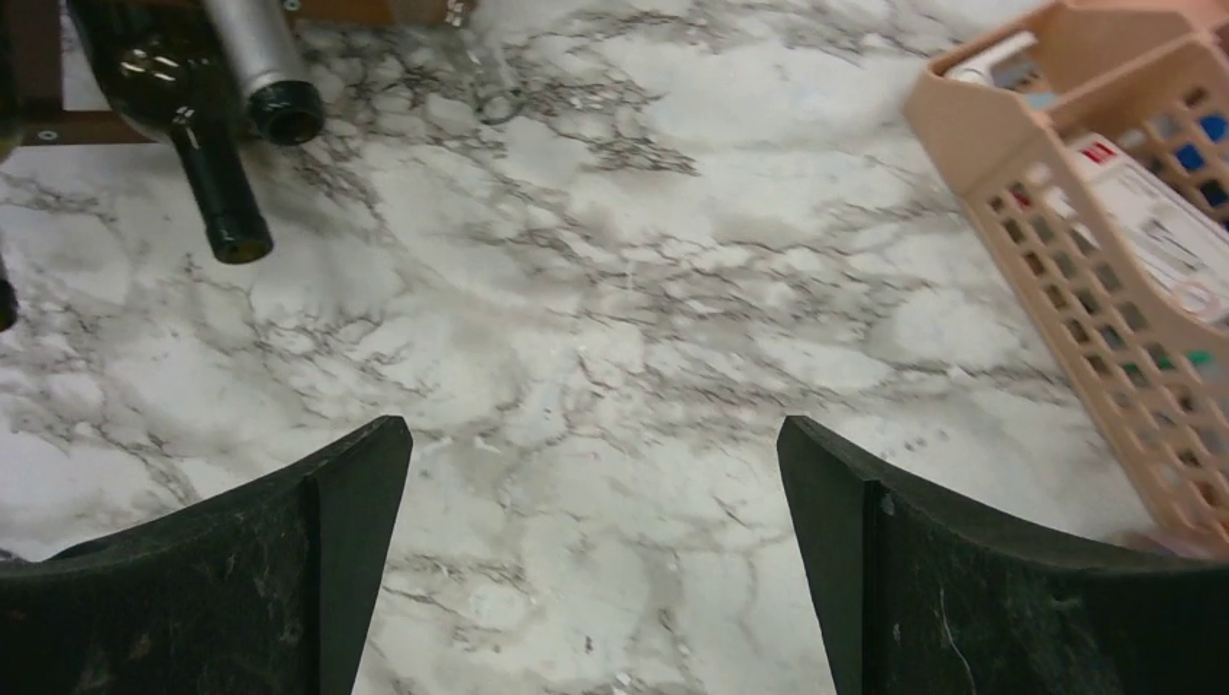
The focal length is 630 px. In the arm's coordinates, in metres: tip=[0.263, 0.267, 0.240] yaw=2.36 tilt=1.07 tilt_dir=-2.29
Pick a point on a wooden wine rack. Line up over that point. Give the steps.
Wooden wine rack: pixel (57, 126)
Going straight down, the gripper lands at: (655, 457)
Error right in the image ≈ -0.320 m
Error up in the image ≈ 0.180 m
Image right, in the arm's axes = (cos(yaw), sin(yaw)) = (cos(2.36), sin(2.36)) = (-0.710, 0.704)
Image up, in the arm's axes = (-sin(yaw), cos(yaw)) = (-0.704, -0.710)
Move = error right * image right + error up * image up = -0.320 * (-0.710, 0.704) + 0.180 * (-0.704, -0.710) = (0.100, -0.353) m
Target = tip + move = (0.263, 0.267) + (0.100, -0.353) = (0.363, -0.086) m
Length of the move = sqrt(0.100^2 + (-0.353)^2) = 0.367 m
Lined up before moving (within 0.02 m)? 0.367 >= 0.02, so no
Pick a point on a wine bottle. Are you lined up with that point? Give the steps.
Wine bottle: pixel (278, 93)
Going straight down, the gripper lands at: (655, 457)
Error right in the image ≈ -0.132 m
Error up in the image ≈ 0.136 m
Image right, in the arm's axes = (cos(yaw), sin(yaw)) = (cos(2.36), sin(2.36)) = (-0.710, 0.704)
Image up, in the arm's axes = (-sin(yaw), cos(yaw)) = (-0.704, -0.710)
Move = error right * image right + error up * image up = -0.132 * (-0.710, 0.704) + 0.136 * (-0.704, -0.710) = (-0.002, -0.189) m
Target = tip + move = (0.263, 0.267) + (-0.002, -0.189) = (0.261, 0.078) m
Length of the move = sqrt((-0.002)^2 + (-0.189)^2) = 0.189 m
Lined up (within 0.02 m)? 0.189 >= 0.02, so no
